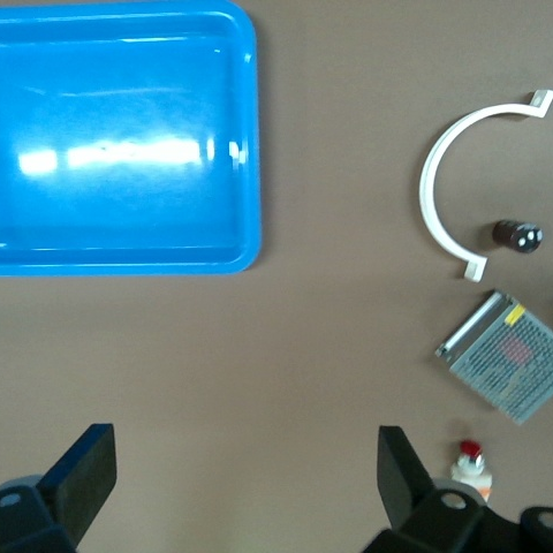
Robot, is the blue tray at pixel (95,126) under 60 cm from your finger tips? yes
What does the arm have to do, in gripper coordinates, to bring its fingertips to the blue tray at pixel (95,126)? left by 18.1 cm; up by 19.9 cm; forward by 32.5 cm
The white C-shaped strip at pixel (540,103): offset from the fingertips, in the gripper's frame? right by 26.8 cm; up by 21.1 cm; forward by 28.5 cm
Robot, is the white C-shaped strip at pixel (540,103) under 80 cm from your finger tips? yes
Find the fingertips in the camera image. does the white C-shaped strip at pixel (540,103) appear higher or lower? higher
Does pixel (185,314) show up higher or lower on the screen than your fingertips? higher
